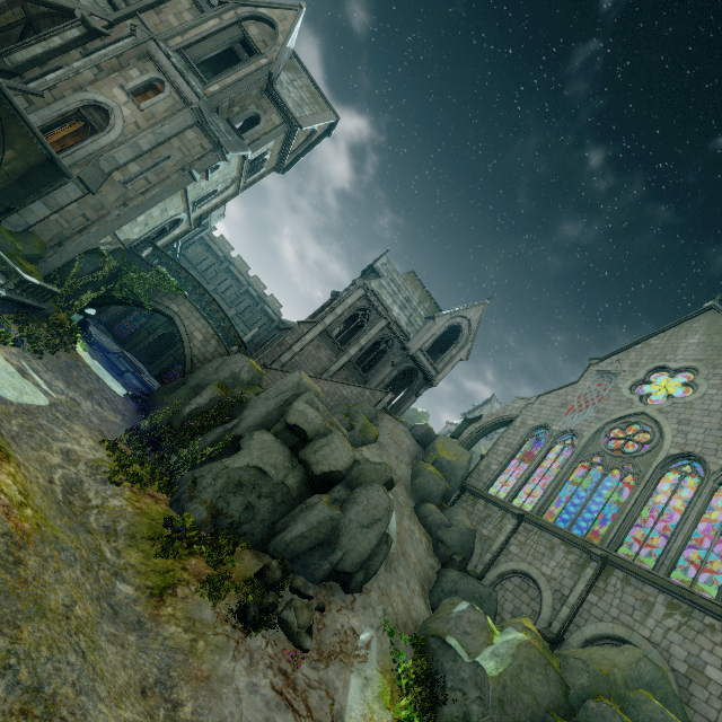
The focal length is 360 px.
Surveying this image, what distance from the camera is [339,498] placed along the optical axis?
14797mm

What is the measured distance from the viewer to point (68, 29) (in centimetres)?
1881

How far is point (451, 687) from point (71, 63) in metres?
33.5

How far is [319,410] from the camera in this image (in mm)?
18391

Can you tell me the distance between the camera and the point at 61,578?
23.5ft

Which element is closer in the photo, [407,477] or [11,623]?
[11,623]

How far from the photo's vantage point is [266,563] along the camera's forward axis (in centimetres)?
1200

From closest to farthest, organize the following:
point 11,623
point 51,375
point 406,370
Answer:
point 11,623 → point 51,375 → point 406,370

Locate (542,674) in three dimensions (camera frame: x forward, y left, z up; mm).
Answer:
(12148, -6093, -10535)

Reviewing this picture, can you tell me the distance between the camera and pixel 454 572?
58.2ft

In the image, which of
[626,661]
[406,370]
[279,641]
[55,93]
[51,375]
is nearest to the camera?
[279,641]

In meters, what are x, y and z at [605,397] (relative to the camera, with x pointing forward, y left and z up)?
(25.20, -17.05, -2.56)

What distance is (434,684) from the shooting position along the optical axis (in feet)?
41.4

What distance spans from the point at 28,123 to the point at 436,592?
25468mm

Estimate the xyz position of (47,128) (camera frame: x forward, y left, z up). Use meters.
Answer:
(17.55, 15.22, 11.32)

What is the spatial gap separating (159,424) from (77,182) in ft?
41.1

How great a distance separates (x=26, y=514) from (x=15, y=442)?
123 inches

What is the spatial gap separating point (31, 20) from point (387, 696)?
3347 cm

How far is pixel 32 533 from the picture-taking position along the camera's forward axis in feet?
23.8

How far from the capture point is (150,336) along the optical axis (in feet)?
122

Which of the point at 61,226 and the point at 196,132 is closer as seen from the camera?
the point at 61,226

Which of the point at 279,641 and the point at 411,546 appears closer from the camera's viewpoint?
the point at 279,641

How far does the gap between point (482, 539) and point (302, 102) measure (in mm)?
31098
